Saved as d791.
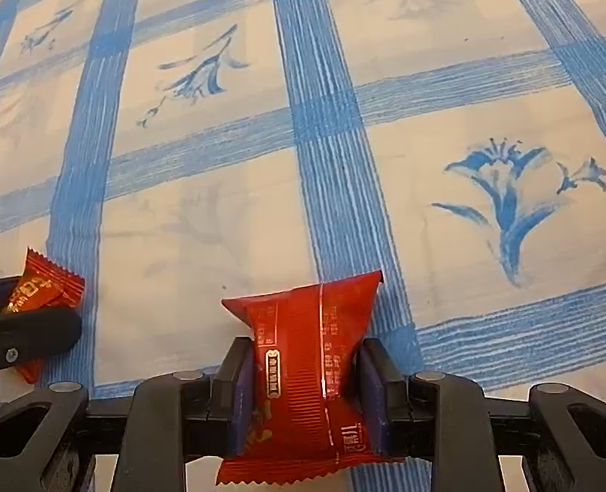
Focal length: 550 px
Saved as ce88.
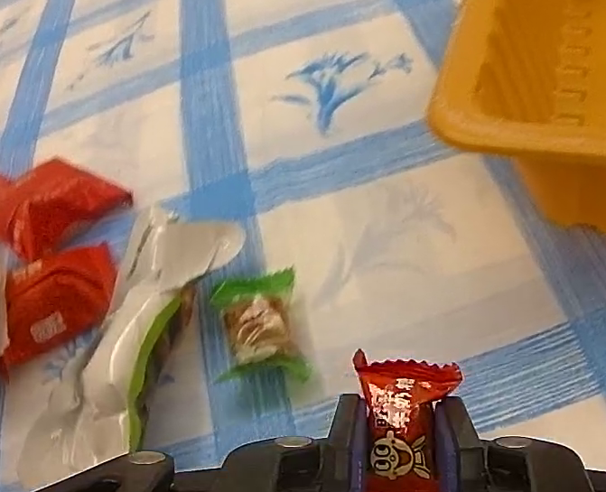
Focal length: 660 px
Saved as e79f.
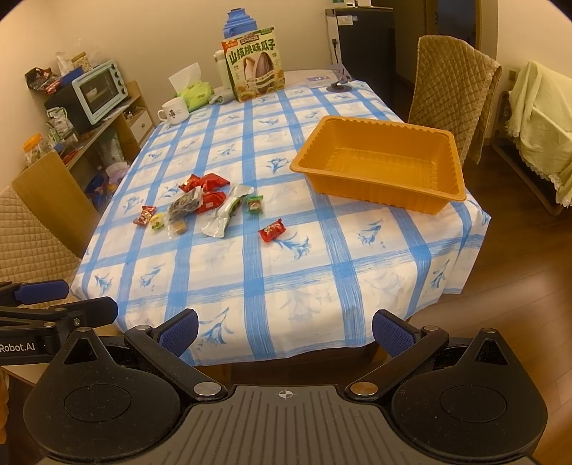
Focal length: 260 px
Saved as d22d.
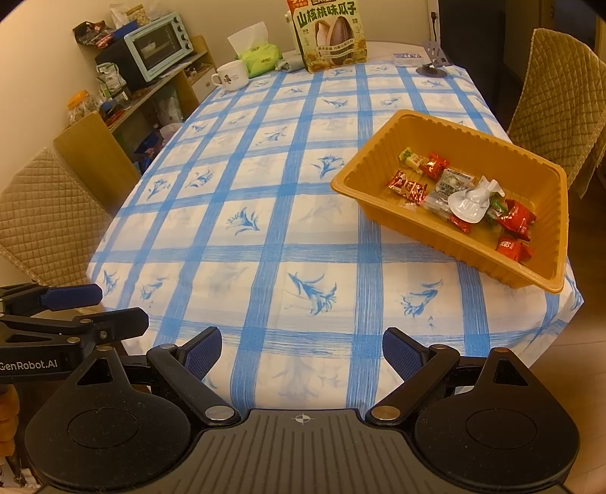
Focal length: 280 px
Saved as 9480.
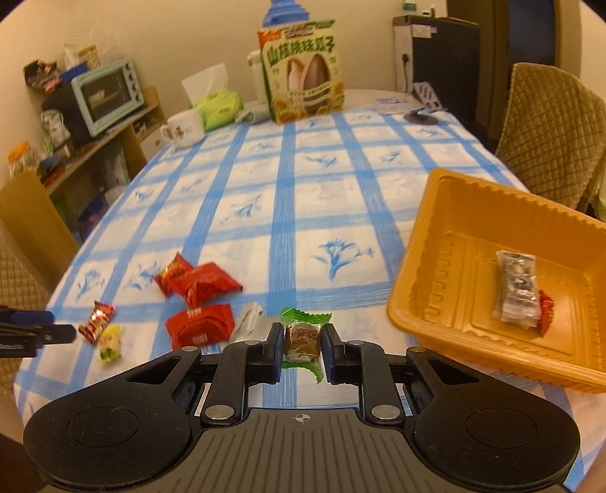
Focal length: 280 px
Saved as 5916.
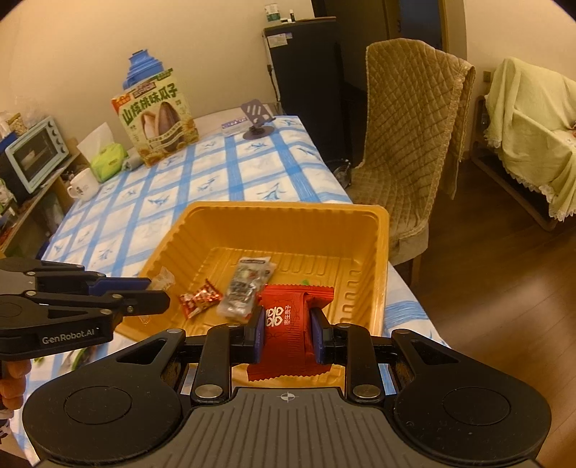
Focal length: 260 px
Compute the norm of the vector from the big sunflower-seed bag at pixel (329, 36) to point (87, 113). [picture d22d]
102.5 cm

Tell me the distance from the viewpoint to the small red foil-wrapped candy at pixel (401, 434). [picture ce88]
11.9 cm

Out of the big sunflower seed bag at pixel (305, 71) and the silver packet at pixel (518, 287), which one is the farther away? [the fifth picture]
The big sunflower seed bag

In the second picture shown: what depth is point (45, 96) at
38.9 cm

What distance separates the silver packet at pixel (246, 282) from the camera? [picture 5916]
31.0 cm

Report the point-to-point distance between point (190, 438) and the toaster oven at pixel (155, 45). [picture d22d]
166.1 cm

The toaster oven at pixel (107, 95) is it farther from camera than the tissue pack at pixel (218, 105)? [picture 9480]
Yep

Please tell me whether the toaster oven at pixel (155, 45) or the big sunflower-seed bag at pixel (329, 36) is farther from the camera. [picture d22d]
The toaster oven

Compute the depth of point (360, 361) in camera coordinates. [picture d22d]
26.4 cm

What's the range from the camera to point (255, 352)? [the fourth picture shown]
29.3 cm

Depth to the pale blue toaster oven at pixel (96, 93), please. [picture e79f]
104.0 cm

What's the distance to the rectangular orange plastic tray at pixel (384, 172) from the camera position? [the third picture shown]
47.0 cm

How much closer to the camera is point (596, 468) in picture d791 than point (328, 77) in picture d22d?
59.1 cm

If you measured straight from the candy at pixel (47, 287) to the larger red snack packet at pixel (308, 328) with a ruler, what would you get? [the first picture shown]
11.6 cm

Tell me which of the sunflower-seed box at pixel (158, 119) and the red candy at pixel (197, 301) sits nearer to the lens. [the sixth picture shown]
The red candy

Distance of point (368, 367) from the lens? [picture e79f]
90.8 cm

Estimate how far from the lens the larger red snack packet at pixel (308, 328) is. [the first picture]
14.1 cm

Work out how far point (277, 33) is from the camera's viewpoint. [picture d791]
27.1 cm

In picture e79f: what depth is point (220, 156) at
60.6 cm

